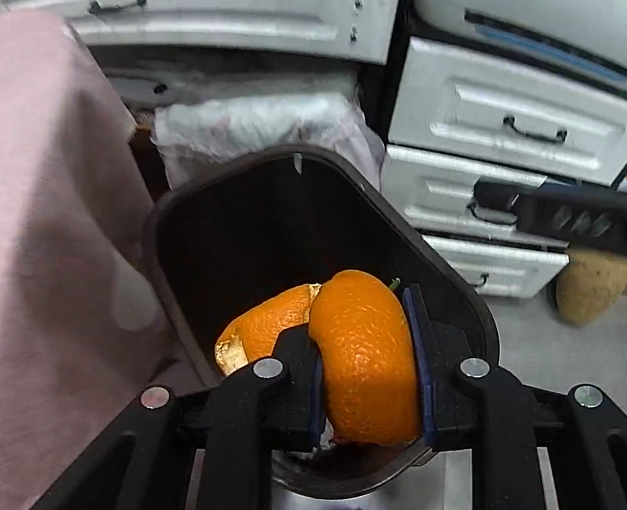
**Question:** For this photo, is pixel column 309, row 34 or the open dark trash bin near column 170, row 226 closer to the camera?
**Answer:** open dark trash bin near column 170, row 226

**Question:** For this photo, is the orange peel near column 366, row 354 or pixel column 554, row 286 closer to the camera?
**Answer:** orange peel near column 366, row 354

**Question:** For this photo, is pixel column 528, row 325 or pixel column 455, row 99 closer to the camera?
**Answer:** pixel column 455, row 99

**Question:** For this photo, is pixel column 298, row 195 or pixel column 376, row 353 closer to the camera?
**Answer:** pixel column 376, row 353

